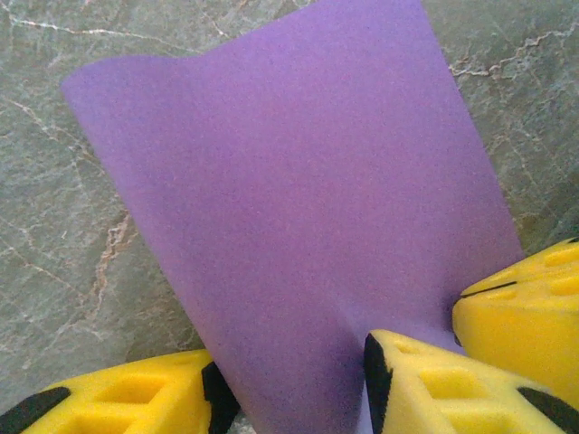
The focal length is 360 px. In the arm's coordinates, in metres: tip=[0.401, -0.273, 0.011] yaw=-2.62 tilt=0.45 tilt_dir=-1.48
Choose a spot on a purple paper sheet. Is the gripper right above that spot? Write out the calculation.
Purple paper sheet: at (300, 169)
Spot straight below the gripper: (289, 349)
Offset right in the image ≈ 0.002 m
Offset up in the image ≈ 0.046 m
Image right, in the arm's axes = (cos(yaw), sin(yaw)) = (cos(-2.62), sin(-2.62)) = (-0.867, -0.498)
Image up, in the arm's axes = (-sin(yaw), cos(yaw)) = (0.498, -0.867)
Move = offset right · image right + offset up · image up = 0.002 · (-0.867, -0.498) + 0.046 · (0.498, -0.867) = (0.021, -0.041) m
Target = tip + move = (0.401, -0.273) + (0.021, -0.041) = (0.422, -0.314) m
Distance to move = √(0.021² + (-0.041)²) = 0.046 m
Lined up (within 0.02 m)? 0.046 ≥ 0.02, so no
